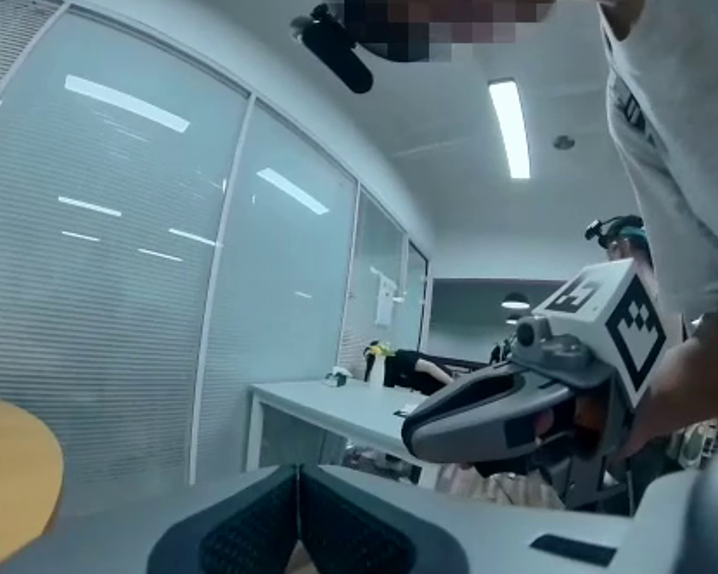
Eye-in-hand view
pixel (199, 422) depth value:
94.8 cm
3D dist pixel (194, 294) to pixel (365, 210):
163.2 cm
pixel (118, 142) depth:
71.9 cm
